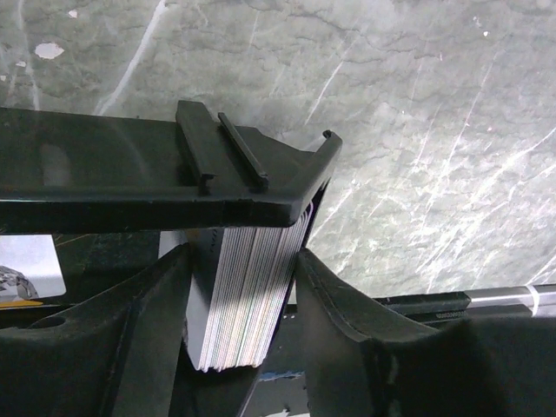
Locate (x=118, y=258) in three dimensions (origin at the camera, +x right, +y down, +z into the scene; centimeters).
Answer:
(-7.7, 2.4, 17.7)

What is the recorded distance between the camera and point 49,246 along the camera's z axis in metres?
0.162

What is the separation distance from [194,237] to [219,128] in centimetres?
4.2

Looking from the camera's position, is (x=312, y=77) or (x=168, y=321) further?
(x=312, y=77)

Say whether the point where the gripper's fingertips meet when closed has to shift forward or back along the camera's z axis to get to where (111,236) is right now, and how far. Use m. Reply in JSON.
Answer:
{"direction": "forward", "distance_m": 0.021}

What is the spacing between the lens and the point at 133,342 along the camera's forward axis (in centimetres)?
7.9

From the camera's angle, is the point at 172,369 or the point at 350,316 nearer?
the point at 350,316

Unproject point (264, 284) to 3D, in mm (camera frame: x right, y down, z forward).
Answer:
(-5, 28, 140)

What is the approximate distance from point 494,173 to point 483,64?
7.8 cm

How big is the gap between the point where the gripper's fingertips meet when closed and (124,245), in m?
0.063

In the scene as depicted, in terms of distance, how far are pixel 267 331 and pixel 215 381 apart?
0.034 meters

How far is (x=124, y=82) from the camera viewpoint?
139 millimetres

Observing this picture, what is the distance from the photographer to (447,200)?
24.2 centimetres

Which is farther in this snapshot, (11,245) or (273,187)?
(11,245)

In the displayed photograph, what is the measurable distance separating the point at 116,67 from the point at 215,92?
0.038m

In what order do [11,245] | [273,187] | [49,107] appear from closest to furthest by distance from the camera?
[273,187], [49,107], [11,245]

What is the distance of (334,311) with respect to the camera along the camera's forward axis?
8.4cm

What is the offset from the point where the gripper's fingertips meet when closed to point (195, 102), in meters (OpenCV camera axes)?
(-0.019, -0.060, 0.000)

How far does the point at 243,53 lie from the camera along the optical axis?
0.149 metres

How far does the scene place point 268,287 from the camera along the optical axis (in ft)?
0.465

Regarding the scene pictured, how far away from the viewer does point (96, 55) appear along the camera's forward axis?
13.1cm

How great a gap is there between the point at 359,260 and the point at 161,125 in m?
0.153

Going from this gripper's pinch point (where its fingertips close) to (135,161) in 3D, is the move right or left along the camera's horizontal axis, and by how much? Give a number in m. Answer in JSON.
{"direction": "left", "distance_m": 0.027}

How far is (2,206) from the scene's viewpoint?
0.068m

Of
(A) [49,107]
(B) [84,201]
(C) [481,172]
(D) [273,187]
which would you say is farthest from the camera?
(C) [481,172]

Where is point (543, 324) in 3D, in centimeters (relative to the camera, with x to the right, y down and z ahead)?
(2.3, 1.0, 3.4)
